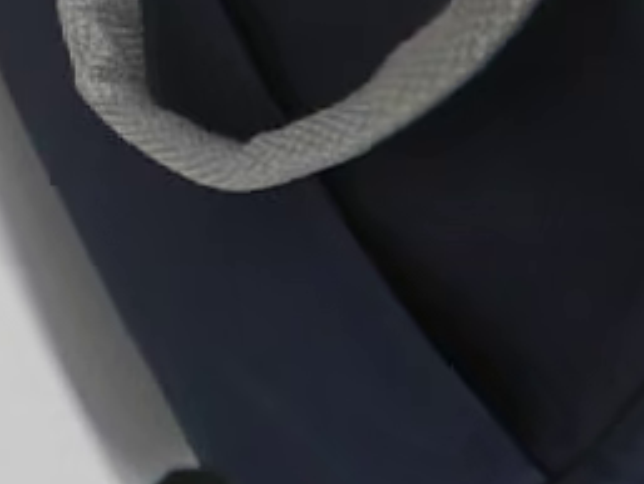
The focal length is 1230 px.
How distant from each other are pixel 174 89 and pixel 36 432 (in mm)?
117

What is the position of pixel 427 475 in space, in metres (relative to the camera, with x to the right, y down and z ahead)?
(0.020, 0.044, 0.232)

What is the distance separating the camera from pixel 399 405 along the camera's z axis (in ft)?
0.762

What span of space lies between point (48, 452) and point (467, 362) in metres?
0.148

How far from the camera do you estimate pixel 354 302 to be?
234 millimetres

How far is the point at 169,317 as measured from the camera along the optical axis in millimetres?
281

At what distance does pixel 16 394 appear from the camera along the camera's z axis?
1.078 ft

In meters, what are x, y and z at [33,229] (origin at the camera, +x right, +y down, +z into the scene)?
(-0.077, -0.003, 0.341)

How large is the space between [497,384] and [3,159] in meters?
0.178

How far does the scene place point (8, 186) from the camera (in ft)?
1.121

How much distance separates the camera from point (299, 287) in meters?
0.243

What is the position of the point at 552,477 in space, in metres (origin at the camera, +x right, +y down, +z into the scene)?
(0.040, 0.041, 0.213)

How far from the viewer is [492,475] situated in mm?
220

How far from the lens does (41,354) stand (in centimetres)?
33.4

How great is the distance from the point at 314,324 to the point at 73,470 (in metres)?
0.115

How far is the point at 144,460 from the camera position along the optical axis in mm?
336
